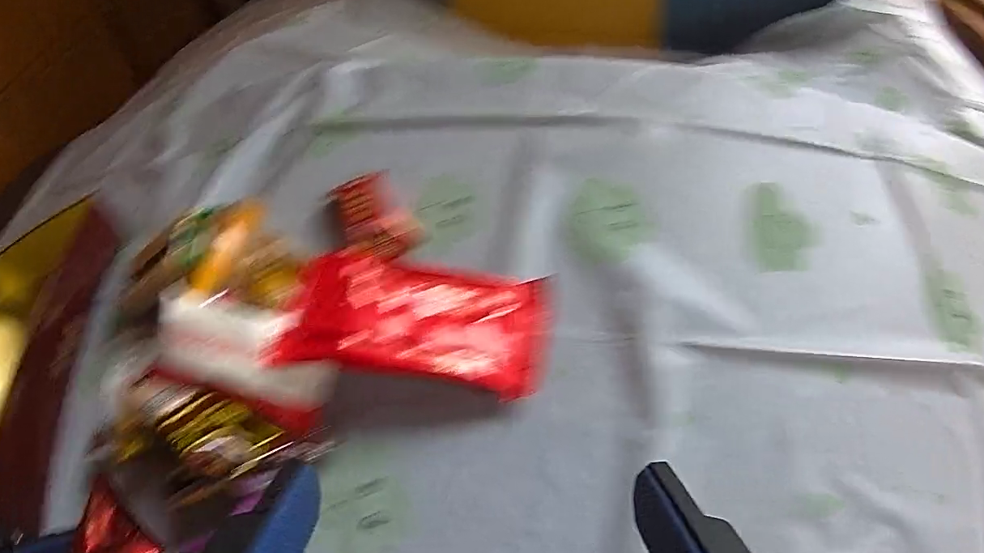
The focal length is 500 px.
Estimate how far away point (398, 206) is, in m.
0.284
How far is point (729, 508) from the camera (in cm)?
16.2
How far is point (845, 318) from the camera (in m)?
0.194
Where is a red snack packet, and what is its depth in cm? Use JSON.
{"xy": [376, 316], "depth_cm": 20.6}
